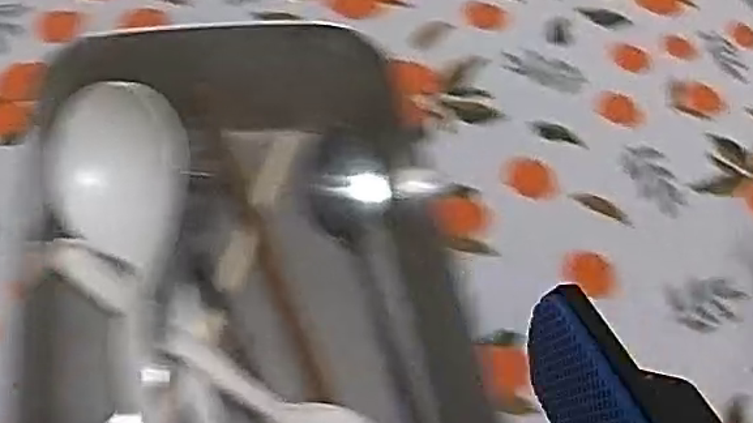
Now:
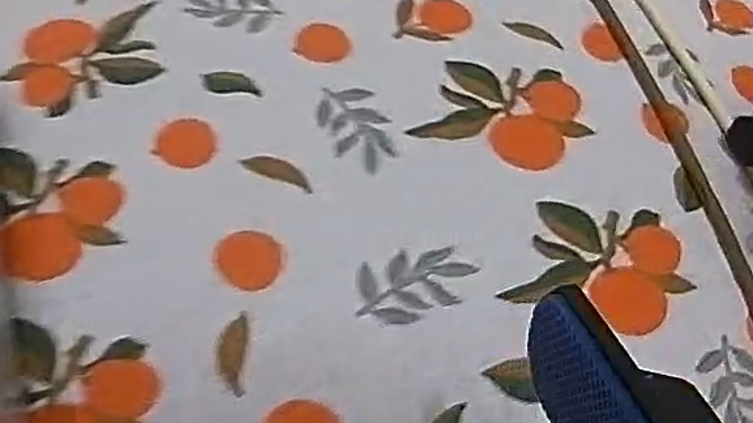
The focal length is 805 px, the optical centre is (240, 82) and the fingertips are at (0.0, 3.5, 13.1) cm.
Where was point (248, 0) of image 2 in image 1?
[557, 66]
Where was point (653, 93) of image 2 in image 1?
out of view
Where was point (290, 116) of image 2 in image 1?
[604, 165]
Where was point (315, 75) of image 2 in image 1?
[617, 134]
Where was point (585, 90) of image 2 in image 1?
out of view
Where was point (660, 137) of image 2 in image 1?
out of view
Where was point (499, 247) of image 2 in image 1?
out of view
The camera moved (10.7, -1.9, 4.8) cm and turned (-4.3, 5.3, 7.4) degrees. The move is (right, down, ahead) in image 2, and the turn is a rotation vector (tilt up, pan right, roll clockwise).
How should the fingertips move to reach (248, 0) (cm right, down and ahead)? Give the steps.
Same point in image 1: (557, 66)
Lens distortion: too large to triangulate
Estimated depth ≈ 31.4 cm
Right of the camera = (x − centre x) × depth / focal length = (248 − 240) × 31.4 / 805 = 0.3 cm
Down from the camera = (y − centre y) × depth / focal length = (0 − 82) × 31.4 / 805 = -3.2 cm
From the fingertips = (right, down, depth) − fingertips = (0.3, -3.2, 31.4) − (0.0, 3.5, 13.1) = (0.3, -6.7, 18.3) cm
Would the fingertips close on that exact spot? no
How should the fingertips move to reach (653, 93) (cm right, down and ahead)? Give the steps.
Same point in image 1: out of view, so can't triangulate
Estimated depth ≈ 27.9 cm
Right of the camera ≈ 15.8 cm
Down from the camera ≈ 0.4 cm
From the fingertips = (right, down, depth) − fingertips = (15.8, 0.4, 27.9) − (0.0, 3.5, 13.1) = (15.8, -3.1, 14.8) cm
Would the fingertips close on that exact spot? no
